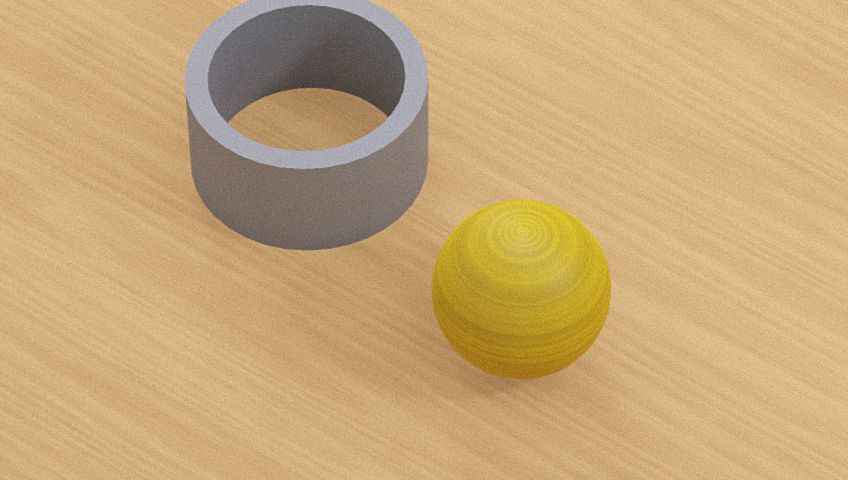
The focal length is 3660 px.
Input: Calculate the distance from the ball located at [521, 289] to the surface at [226, 163].
(A) 0.9 ft
(B) 0.4 ft
(C) 2.0 ft
Output: B
Input: Less than 8 ft from the camera: is that where the surface at [531, 250] is?
(A) Yes
(B) No
Output: A
Input: please estimate depth for the ball located at [521, 289]
(A) 4.3 ft
(B) 7.5 ft
Output: A
Input: What's the distance to the surface at [223, 205] from the camera position?
(A) 1.2 ft
(B) 2.3 ft
(C) 4.6 ft
Output: C
Input: Could you estimate how far the surface at [527, 130] is from the camera?
(A) 4.8 ft
(B) 2.2 ft
Output: A
Input: Given 1.9 ft, is the surface at [226, 163] nearer the camera than that?
(A) No
(B) Yes
Output: A
Input: What's the range from the camera to the surface at [349, 228]?
(A) 1.5 ft
(B) 2.6 ft
(C) 4.6 ft
(D) 0.8 ft
Output: C
Input: Guess how far the surface at [171, 360] is from the lens.
(A) 4.5 ft
(B) 8.9 ft
(C) 6.3 ft
Output: A
